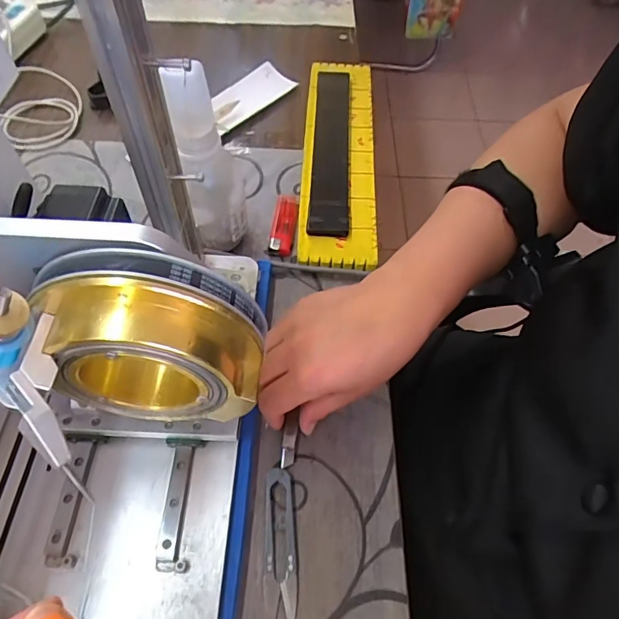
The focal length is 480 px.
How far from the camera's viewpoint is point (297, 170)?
544 millimetres

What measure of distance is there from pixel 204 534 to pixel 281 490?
63mm

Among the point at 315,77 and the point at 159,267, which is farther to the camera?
the point at 315,77

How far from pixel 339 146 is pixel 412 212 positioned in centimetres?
92.4

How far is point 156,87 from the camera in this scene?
29.1 cm

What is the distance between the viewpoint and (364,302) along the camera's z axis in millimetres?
325

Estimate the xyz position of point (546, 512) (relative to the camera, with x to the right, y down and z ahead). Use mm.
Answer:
(107, 92, 218)

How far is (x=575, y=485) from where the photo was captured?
21.5cm

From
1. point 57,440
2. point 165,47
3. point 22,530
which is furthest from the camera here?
point 165,47

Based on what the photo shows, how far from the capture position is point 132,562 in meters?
0.311

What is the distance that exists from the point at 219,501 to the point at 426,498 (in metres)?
0.147

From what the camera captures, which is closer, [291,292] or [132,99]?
[132,99]

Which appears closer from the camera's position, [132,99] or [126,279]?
[126,279]

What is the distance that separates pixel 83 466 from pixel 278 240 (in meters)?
0.259

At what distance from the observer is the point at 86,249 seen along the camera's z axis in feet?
0.716

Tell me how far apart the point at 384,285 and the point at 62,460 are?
0.215 m

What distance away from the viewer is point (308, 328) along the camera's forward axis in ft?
1.066

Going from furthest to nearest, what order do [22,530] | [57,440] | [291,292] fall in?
[291,292] > [22,530] > [57,440]

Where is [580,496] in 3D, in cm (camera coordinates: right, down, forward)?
(11.8, 8.2, 20.9)

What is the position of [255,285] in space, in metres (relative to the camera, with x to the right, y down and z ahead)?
(-0.047, -0.021, 0.423)

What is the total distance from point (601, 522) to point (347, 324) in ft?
0.572

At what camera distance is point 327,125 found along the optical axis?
1.893ft

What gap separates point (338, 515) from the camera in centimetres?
35.2
